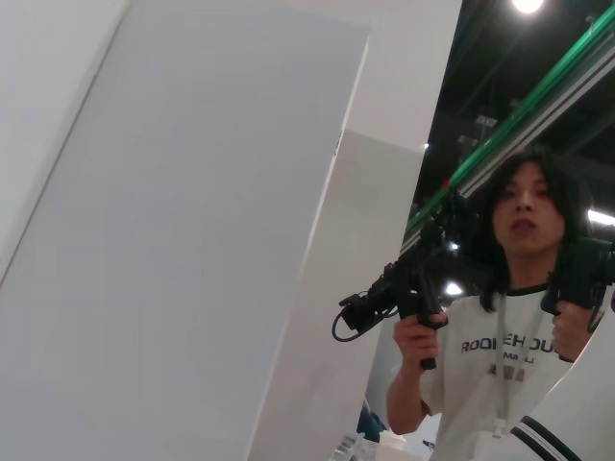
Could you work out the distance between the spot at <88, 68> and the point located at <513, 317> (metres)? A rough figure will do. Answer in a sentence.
The actual distance between the spot at <88, 68> and the point located at <513, 317> is close to 0.82 m.
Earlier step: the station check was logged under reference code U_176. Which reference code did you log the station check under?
U_176
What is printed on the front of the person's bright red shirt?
The shirt is white rather than red, and it has dark lettering across the chest.
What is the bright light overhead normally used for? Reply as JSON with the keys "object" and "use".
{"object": "overhead light", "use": "lighting up the space"}
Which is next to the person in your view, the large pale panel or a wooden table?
The large pale panel is next to the person.
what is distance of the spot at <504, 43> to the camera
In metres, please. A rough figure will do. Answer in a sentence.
From where the picture was taken, the spot at <504, 43> is about 3.70 m away.
